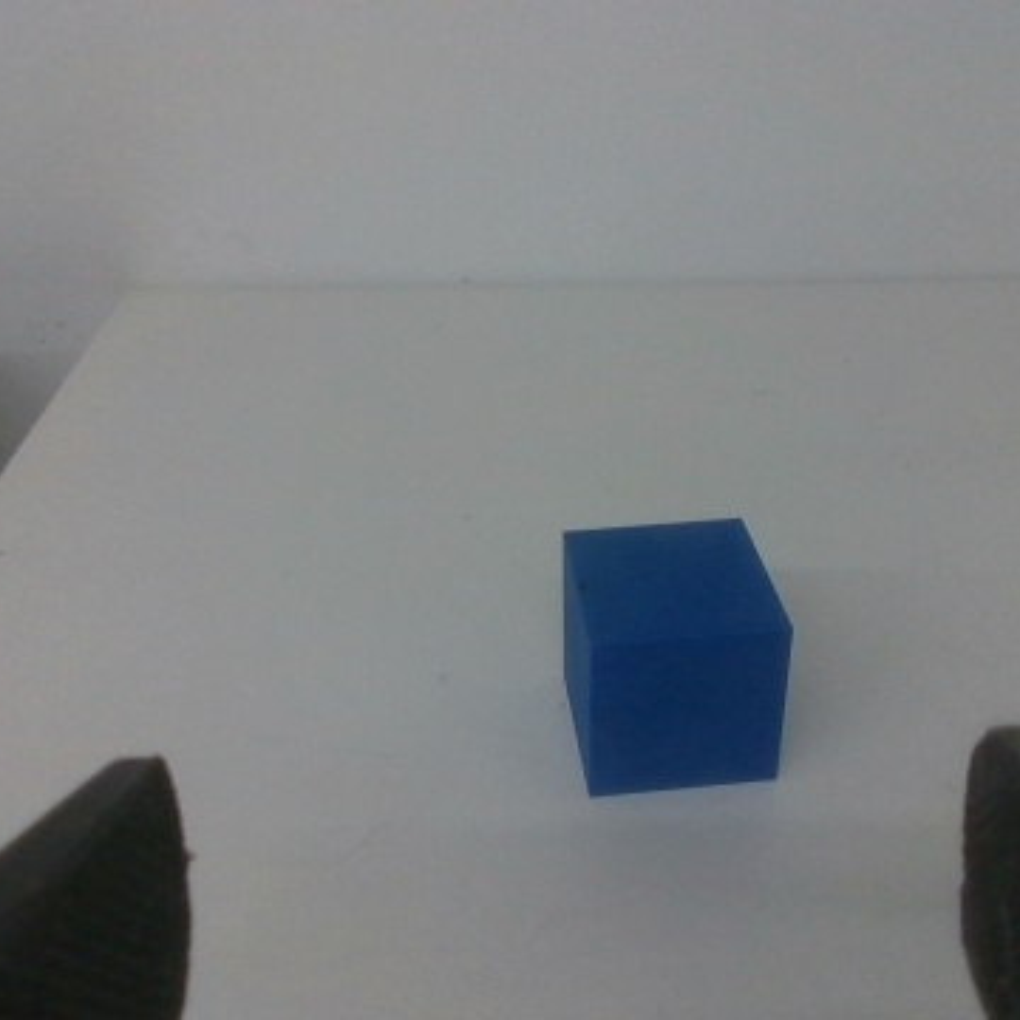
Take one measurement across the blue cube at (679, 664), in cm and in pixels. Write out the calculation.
Real span ≈ 6.9 cm
Edge pixels: (669, 524), (688, 786)
Span in pixels = √((688 - 669)² + (786 - 524)²) = 263 px
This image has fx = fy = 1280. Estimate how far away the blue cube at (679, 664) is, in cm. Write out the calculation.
Depth = focal length · real span / span in pixels = 1280 · 6.9 / 263 = 33.6 cm
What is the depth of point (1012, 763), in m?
0.106
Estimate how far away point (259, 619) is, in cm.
40.9
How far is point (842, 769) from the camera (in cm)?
34.3
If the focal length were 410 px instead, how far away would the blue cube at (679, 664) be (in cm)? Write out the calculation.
Depth = focal length · real span / span in pixels = 410 · 6.9 / 263 = 10.8 cm
